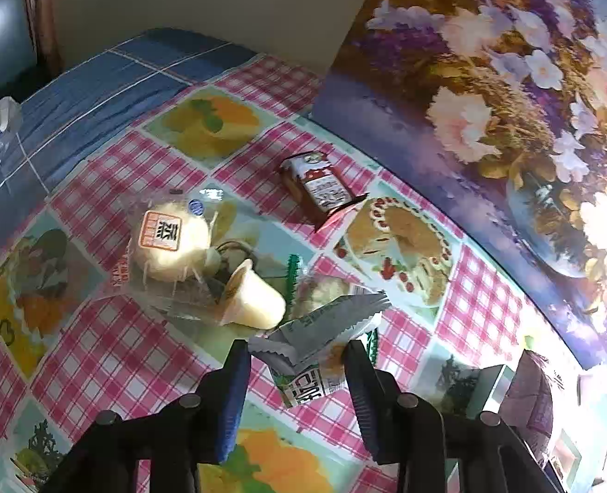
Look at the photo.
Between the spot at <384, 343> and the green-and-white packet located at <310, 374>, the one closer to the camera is the green-and-white packet located at <310, 374>.
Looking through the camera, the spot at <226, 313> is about 16.3 cm away.
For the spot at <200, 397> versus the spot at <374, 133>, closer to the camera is the spot at <200, 397>.
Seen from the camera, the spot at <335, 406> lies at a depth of 18.0 cm.
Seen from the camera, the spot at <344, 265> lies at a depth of 23.5 cm.
